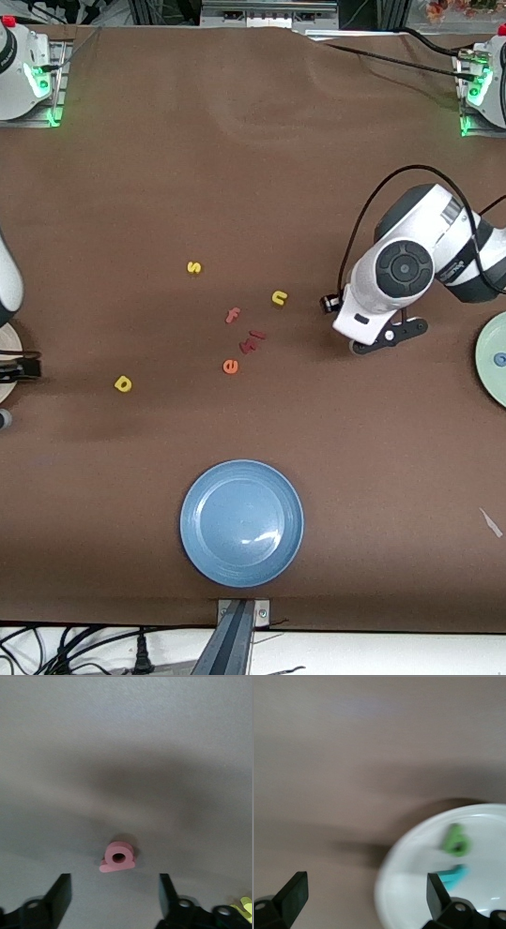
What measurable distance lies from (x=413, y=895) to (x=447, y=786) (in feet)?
0.417

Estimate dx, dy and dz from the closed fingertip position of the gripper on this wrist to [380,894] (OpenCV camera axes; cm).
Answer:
(1.0, 3.4, 4.5)

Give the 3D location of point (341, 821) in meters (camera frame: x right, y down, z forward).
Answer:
(-0.041, 0.019, 0.214)

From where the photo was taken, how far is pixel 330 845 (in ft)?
0.734

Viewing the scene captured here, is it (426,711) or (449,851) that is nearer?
(426,711)

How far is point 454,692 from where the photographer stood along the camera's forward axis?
17.4cm

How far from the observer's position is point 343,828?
0.711 feet

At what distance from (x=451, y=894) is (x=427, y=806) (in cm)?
10.7

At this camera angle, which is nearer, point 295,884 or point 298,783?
point 295,884

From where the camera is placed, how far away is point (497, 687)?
0.561 ft

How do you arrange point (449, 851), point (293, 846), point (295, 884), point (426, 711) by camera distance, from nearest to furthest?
point (295, 884), point (426, 711), point (449, 851), point (293, 846)

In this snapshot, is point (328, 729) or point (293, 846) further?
point (293, 846)

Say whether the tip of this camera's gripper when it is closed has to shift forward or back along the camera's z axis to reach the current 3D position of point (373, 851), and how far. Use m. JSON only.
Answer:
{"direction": "forward", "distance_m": 0.058}

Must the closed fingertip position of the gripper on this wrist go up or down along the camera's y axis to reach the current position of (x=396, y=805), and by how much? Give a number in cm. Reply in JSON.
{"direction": "up", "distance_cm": 5.7}

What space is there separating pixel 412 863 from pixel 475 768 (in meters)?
0.114

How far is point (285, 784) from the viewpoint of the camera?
0.207 meters

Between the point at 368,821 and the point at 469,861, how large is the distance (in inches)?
4.49

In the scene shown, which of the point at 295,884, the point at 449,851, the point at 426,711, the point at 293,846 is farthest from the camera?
the point at 293,846

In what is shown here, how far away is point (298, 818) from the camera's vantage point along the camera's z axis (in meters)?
0.217

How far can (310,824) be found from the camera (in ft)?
0.716

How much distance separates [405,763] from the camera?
19.3 cm

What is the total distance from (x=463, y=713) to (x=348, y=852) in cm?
17.9

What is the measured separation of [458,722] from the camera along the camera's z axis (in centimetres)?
18.1

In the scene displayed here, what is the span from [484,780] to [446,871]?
0.334 ft

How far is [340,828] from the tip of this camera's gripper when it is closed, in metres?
0.071

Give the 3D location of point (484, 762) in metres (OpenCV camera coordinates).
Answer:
(0.098, -0.038, 0.189)

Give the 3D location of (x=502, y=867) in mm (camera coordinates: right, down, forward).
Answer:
(130, 69, 213)
